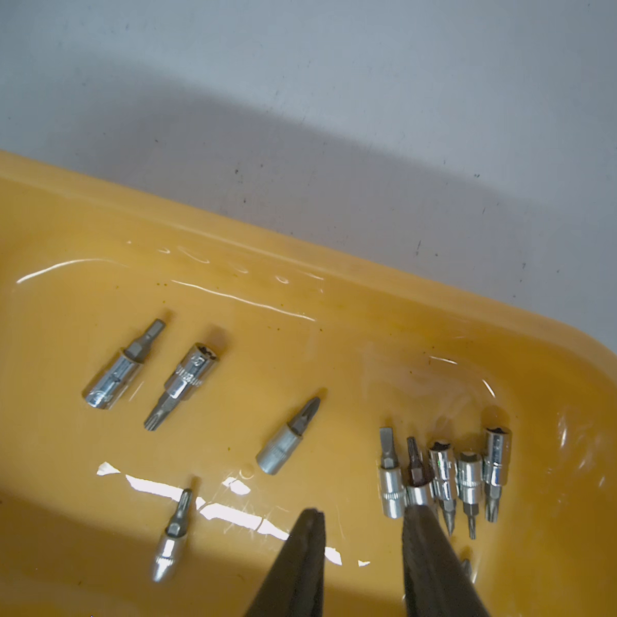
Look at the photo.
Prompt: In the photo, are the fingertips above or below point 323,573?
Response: above

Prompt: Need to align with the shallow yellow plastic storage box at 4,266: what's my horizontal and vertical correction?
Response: left 13.2 centimeters, up 4.5 centimeters

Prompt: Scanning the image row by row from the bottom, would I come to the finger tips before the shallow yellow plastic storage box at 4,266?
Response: yes

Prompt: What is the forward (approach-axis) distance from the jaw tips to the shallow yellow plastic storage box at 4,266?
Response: 6.5 centimeters

